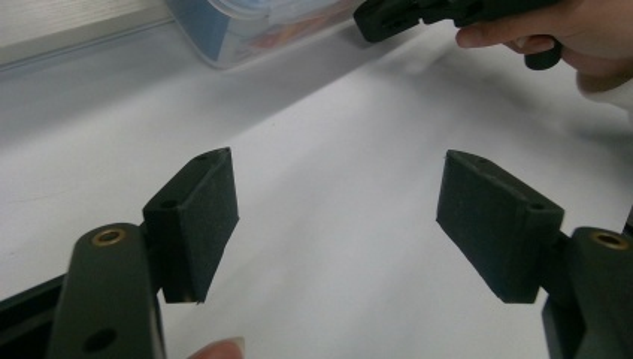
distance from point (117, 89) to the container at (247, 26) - 3.2 inches.
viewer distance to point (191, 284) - 3.1 inches.
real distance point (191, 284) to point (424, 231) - 5.8 inches.
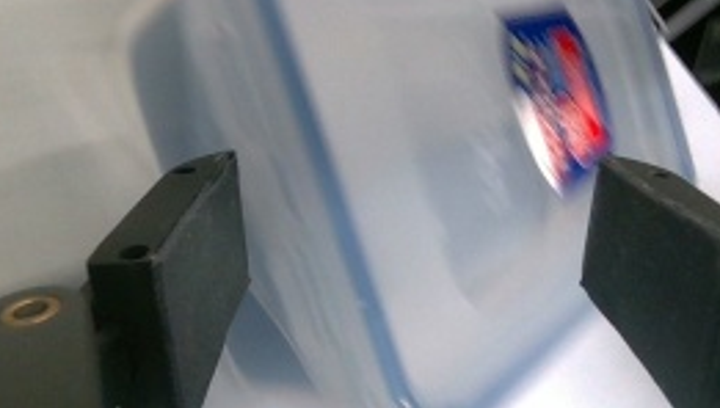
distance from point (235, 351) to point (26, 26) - 4.5 inches.
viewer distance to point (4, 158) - 6.2 inches.
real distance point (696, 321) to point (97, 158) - 6.0 inches.
